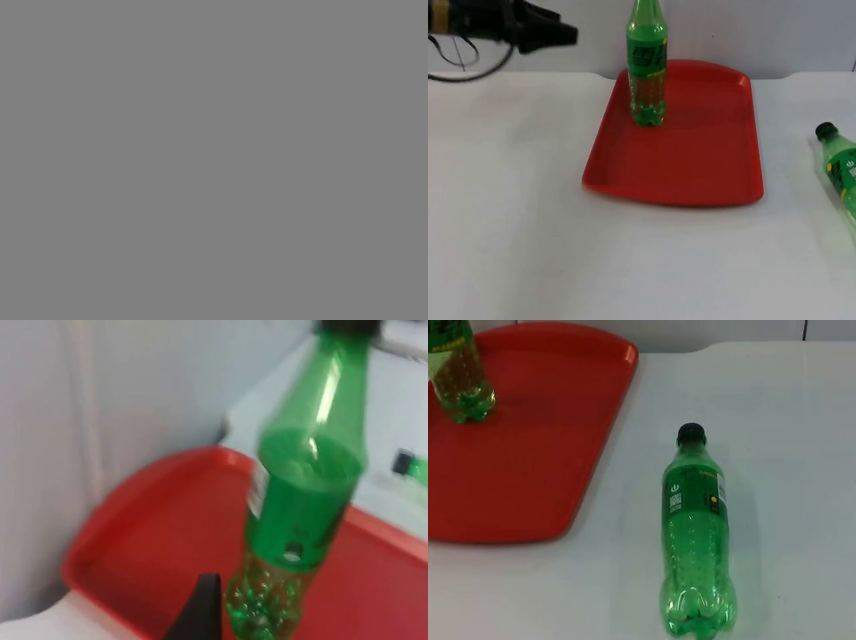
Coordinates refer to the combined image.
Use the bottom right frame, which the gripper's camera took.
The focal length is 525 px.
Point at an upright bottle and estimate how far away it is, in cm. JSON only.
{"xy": [452, 367], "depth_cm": 58.5}
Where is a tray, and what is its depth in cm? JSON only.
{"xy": [503, 467], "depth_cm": 58.9}
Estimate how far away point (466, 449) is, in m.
0.613
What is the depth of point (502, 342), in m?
0.742
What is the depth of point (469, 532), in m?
0.519
